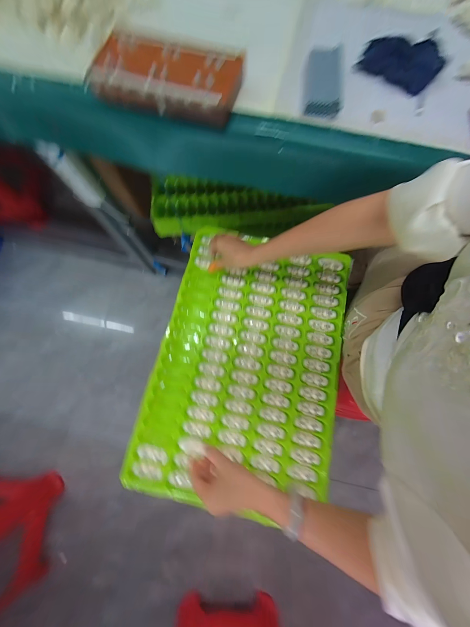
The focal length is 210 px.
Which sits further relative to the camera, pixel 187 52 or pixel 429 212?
pixel 187 52

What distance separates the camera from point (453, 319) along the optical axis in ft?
0.715

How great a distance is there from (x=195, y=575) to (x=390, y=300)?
1.317m

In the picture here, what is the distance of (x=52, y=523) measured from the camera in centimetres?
94.9

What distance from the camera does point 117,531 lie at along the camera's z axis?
954mm

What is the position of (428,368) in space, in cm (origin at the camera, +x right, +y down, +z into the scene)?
(19.6, 5.5, 21.5)

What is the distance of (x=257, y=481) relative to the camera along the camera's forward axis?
12.64 inches

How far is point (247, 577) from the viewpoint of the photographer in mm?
890

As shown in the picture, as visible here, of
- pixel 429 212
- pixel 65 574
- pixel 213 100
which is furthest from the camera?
pixel 65 574

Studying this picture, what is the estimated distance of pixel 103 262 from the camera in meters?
1.115

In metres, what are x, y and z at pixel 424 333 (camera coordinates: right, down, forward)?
(0.218, 0.023, 0.245)

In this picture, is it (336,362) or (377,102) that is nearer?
(377,102)

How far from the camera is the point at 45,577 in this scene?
883 mm

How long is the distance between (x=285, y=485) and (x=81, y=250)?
4.340 ft

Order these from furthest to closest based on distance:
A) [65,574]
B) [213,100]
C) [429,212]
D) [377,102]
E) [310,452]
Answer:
[65,574] → [310,452] → [377,102] → [213,100] → [429,212]

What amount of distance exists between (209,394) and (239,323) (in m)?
0.175

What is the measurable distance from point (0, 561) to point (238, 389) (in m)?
1.308

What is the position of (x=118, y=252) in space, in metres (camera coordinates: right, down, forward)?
(-0.539, -0.282, 0.981)

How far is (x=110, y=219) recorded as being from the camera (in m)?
0.694

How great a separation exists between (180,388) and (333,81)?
26.01 inches

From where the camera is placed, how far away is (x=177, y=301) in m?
0.503

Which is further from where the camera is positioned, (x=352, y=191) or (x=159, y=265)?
(x=159, y=265)

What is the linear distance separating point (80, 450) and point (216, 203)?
1166 mm
